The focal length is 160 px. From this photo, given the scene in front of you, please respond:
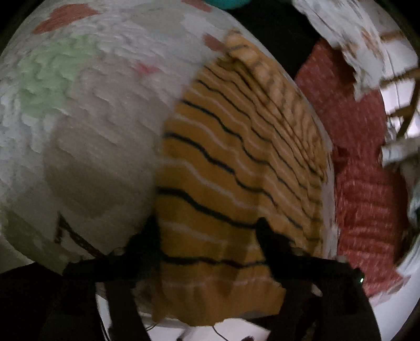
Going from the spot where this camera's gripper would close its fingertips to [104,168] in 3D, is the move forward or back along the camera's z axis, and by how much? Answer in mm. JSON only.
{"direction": "back", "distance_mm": 55}

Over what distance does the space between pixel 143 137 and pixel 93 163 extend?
1.39 inches

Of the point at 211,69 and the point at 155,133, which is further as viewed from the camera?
the point at 211,69

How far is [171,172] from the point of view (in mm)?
100

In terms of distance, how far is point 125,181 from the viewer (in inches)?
3.24

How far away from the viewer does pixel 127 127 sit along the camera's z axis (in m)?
0.09

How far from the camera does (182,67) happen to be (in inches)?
5.03

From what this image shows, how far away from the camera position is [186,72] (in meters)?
0.13

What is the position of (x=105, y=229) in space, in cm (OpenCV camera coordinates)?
(-5.5, 2.8, 6.9)

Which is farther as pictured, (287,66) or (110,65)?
(287,66)

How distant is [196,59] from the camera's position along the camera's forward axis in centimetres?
14.5

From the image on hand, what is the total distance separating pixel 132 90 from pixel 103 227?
91mm

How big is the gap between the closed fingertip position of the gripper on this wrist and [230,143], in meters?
0.07

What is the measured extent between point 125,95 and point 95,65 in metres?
0.04

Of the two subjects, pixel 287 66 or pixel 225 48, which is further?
pixel 287 66

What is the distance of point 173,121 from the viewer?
11.0cm

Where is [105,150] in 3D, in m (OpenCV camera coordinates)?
(-0.059, -0.015, 0.077)

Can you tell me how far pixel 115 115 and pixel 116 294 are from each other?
0.10m

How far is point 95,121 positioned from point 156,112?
0.142 feet

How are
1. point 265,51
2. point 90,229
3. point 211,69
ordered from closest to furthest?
1. point 90,229
2. point 211,69
3. point 265,51

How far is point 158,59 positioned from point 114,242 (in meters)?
0.15

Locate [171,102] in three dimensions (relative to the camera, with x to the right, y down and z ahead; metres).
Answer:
(-0.029, -0.057, 0.111)

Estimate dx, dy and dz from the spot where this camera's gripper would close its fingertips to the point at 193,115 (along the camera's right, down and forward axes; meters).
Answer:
(-0.012, -0.084, -0.008)

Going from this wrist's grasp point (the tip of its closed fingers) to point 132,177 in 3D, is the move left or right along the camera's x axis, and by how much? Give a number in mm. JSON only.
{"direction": "left", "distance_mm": 44}

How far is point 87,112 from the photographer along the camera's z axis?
0.07 m

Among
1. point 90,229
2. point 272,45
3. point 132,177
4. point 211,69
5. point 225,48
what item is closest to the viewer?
point 90,229

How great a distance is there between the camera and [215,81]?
0.15 metres
